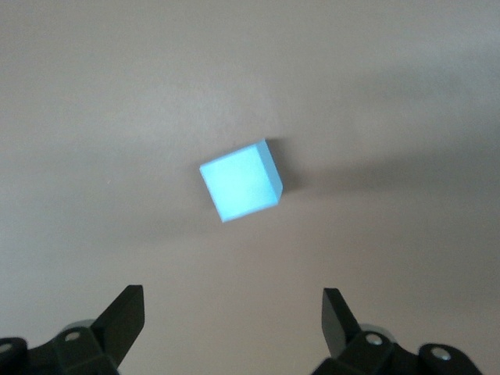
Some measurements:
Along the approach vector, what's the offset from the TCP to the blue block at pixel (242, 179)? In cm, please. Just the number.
13.2

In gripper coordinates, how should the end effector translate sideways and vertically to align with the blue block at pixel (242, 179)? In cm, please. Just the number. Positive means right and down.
[0.1, -6.2]

